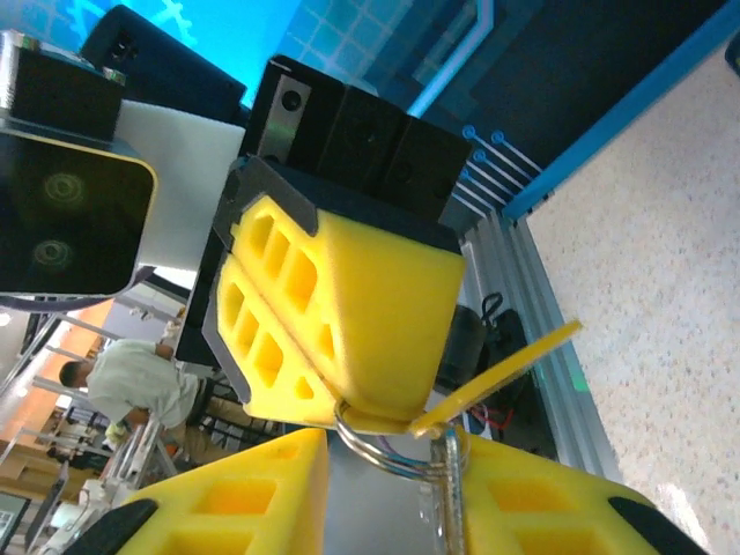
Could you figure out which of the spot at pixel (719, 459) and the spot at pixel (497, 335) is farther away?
The spot at pixel (497, 335).
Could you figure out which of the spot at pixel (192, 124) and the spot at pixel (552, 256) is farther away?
The spot at pixel (552, 256).
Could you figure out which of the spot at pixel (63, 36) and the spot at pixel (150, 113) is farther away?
The spot at pixel (63, 36).
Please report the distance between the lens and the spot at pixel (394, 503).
24.1 inches.
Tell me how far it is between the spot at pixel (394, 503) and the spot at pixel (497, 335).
10.7 inches.
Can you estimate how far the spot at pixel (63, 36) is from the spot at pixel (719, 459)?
32.5 inches.
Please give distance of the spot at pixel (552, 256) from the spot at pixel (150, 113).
20.9 inches.
